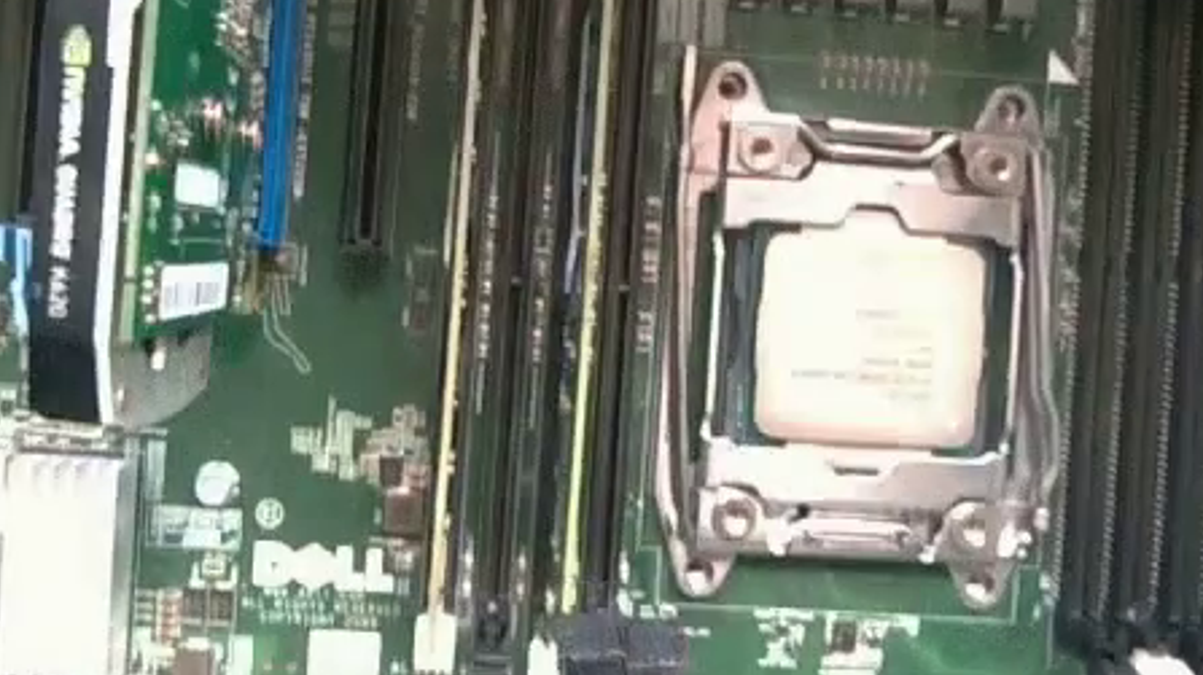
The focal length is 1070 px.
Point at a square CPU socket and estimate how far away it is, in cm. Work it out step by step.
Position in the image: (867, 359)
Edge pixels: (865, 444), (877, 210)
Apparent size = √((877 - 865)² + (444 - 210)²) = 234 px
Real size ≈ 4.4 cm
Depth = focal length × real size / apparent size = 1070 × 4.4 / 234 = 20.1 cm
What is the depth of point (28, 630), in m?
0.19
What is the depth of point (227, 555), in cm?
20.2
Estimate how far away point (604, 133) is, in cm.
20.3
